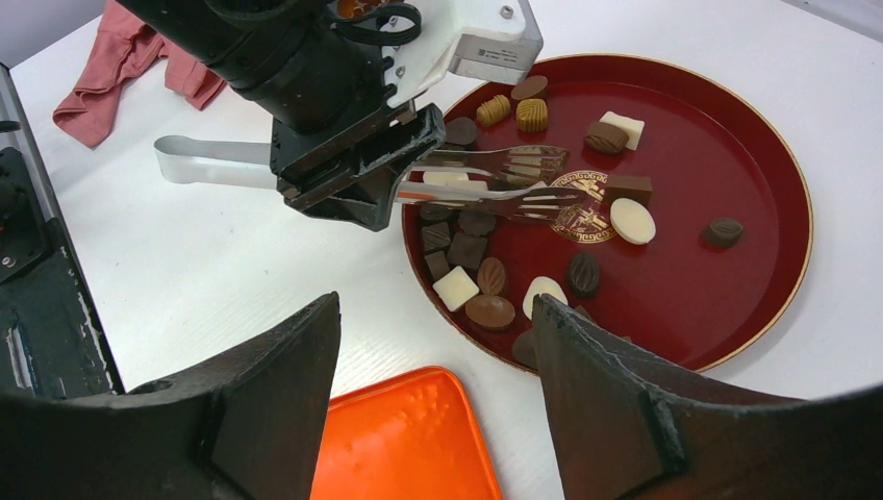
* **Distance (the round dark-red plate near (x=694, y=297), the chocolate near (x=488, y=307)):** 5.8 inches
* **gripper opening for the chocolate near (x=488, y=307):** 1.0 inches
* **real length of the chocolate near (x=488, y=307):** 1.4 inches
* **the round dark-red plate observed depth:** 12.7 inches
